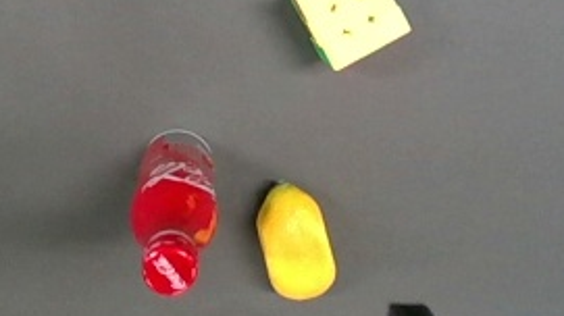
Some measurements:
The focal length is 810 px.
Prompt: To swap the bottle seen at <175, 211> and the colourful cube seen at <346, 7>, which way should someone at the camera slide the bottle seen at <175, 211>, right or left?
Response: Right

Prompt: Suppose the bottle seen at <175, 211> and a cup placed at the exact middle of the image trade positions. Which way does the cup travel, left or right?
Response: Left

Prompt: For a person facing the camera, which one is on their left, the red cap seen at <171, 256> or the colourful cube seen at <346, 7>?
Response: The colourful cube

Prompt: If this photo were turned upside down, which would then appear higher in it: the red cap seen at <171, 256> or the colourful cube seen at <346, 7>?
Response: The red cap

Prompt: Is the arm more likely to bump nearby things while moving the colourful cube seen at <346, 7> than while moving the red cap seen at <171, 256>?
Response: Yes

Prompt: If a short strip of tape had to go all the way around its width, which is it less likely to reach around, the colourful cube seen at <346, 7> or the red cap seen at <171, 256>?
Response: The colourful cube

